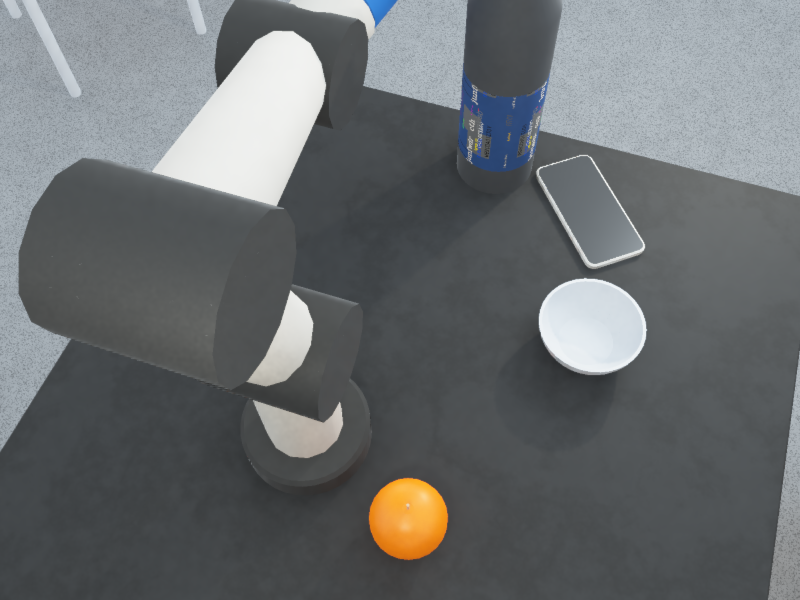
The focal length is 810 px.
what is distance of the bowl at (592, 326) to the camera
=> About 83.9cm.
what is distance of the phone at (589, 212) to the camera
=> About 90.6cm.
what is distance of the spot at pixel (151, 160) to the camera
=> About 201.8cm.
what is distance of the spot at pixel (542, 392) to the camera
=> About 80.7cm.
